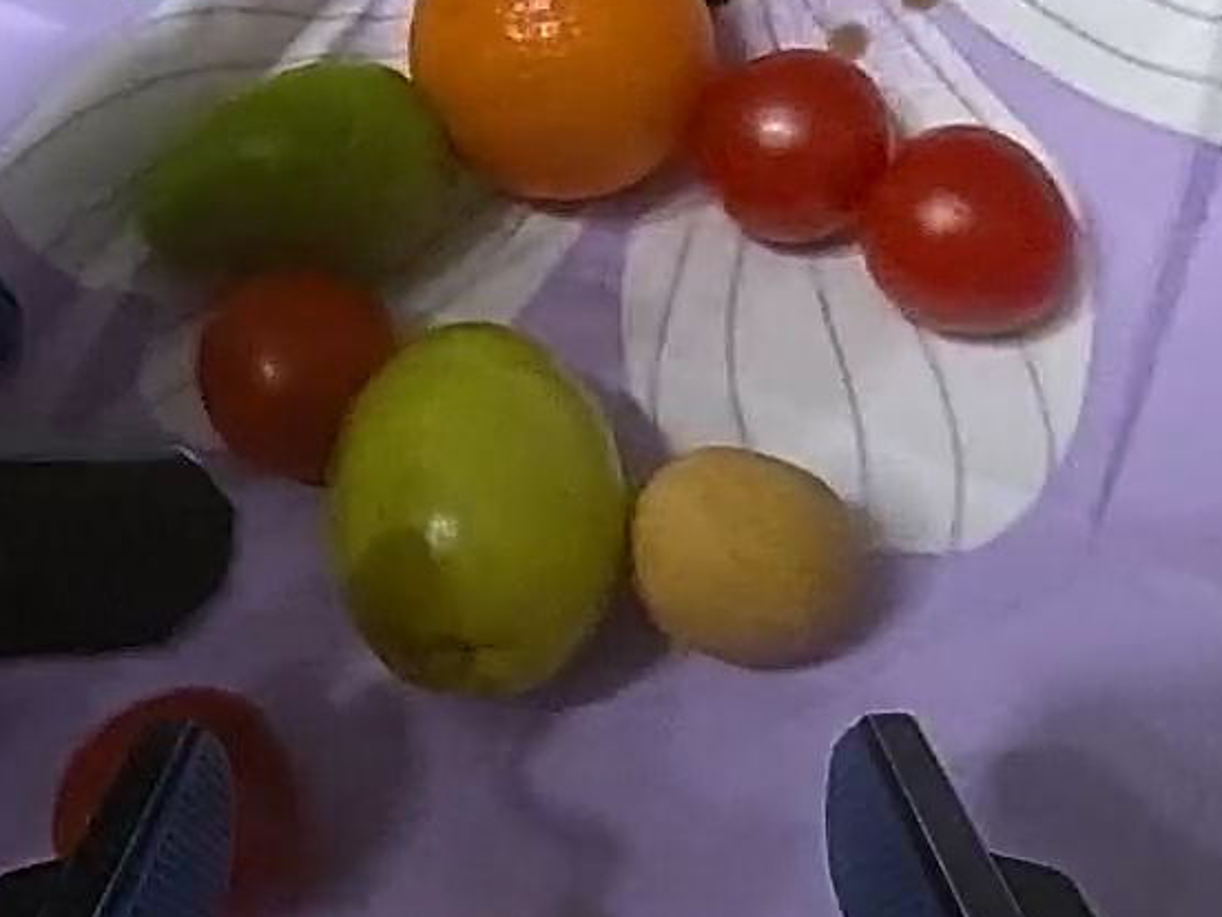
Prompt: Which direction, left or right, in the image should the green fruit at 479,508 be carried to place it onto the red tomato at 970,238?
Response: right

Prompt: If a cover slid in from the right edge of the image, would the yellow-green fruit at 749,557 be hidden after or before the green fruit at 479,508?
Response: before

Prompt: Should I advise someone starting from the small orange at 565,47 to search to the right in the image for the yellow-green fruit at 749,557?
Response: yes

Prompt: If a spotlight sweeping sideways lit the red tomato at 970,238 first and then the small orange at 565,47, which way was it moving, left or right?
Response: left

